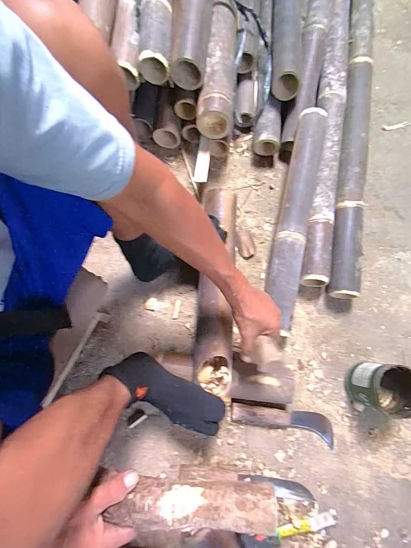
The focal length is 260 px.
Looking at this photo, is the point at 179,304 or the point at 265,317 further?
the point at 179,304

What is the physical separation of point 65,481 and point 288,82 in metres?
0.844

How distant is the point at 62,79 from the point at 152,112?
550 millimetres

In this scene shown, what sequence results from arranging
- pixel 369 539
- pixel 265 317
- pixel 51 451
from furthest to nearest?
pixel 369 539
pixel 265 317
pixel 51 451

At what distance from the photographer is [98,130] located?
0.235 m

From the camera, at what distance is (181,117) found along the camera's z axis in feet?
2.283

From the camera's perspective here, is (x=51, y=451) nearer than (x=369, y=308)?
Yes

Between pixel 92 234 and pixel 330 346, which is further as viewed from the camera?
pixel 330 346

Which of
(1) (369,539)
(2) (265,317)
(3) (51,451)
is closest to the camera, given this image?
(3) (51,451)

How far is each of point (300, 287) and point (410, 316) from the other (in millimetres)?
277

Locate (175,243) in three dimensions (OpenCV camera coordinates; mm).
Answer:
(-41, -41, 371)

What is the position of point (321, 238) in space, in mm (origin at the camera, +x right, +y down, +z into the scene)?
(275, -82, 609)

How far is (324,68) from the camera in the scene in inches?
29.31

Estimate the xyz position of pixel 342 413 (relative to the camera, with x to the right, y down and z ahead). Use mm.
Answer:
(315, 320, 577)

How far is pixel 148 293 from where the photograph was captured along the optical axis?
659mm

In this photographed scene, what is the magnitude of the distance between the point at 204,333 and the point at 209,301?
6.9cm

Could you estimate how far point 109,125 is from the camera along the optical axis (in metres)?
0.250

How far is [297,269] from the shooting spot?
1.912ft

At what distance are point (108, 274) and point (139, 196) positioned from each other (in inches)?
15.71

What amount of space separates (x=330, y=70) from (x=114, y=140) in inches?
30.82

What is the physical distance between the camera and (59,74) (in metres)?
0.205

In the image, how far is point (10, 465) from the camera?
0.223 m

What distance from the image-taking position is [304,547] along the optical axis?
52.2 cm
